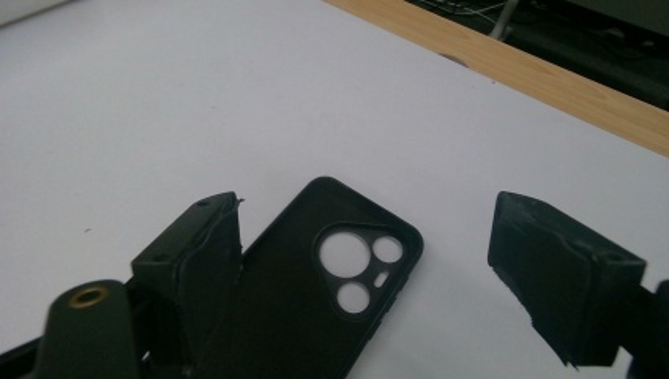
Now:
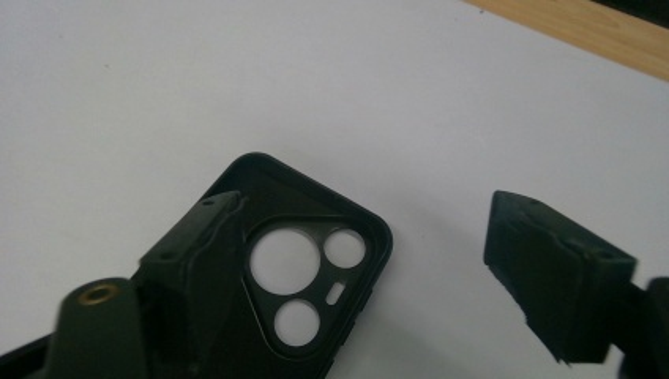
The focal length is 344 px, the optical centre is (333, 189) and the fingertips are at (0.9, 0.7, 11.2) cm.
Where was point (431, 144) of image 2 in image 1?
[452, 179]
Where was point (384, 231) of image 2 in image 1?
[417, 238]
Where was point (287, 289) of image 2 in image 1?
[347, 274]
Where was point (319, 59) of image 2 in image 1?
[367, 111]
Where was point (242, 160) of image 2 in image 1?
[315, 181]
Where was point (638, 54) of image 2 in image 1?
[619, 120]
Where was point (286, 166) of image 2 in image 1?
[347, 187]
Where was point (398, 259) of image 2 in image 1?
[428, 263]
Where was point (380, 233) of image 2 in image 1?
[414, 240]
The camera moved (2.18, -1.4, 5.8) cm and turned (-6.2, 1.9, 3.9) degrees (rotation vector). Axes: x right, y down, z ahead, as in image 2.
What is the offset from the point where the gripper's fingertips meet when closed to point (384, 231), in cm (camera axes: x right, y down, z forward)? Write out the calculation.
In image 1: (417, 238)
Lens distortion: small
Without the rotation = (417, 238) rotated by (6.2, -1.9, -3.9) degrees = (406, 195)
Disparity in y = 195 - 231 = -36 px
Pixels from centre = 195 - 189 = 6 px
Depth = (focal length · move down - pixels from centre · move ahead) / disparity = (344 · (-1.4) - 6 · 5.8) / (-36) = (-481.6 - 34.8) / (-36) = -516.4 / (-36) = 14.3 cm
Right of the camera = (x - centre x) · depth / focal length = (384 - 333) · 14.3 / 344 = 2.1 cm
Down from the camera = (y - centre y) · depth / focal length = (231 - 189) · 14.3 / 344 = 1.7 cm
Offset = (right, down, depth) - fingertips = (2.1, 1.7, 14.3) - (0.9, 0.7, 11.2) = (1.2, 1.0, 3.1) cm
Between the fingers? no
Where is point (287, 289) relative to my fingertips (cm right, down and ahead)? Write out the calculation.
In image 1: (347, 274)
Lens distortion: small
Without the rotation = (347, 274) rotated by (6.2, -1.9, -3.9) degrees = (340, 235)
Disparity in y = 235 - 289 = -54 px
Pixels from centre = 235 - 189 = 46 px
Depth = (focal length · move down - pixels from centre · move ahead) / disparity = (344 · (-1.4) - 46 · 5.8) / (-54) = (-481.6 - 266.8) / (-54) = -748.4 / (-54) = 13.9 cm
Right of the camera = (x - centre x) · depth / focal length = (287 - 333) · 13.9 / 344 = -1.9 cm
Down from the camera = (y - centre y) · depth / focal length = (289 - 189) · 13.9 / 344 = 4.0 cm
Offset = (right, down, depth) - fingertips = (-1.9, 4.0, 13.9) - (0.9, 0.7, 11.2) = (-2.8, 3.3, 2.7) cm
Between the fingers? no
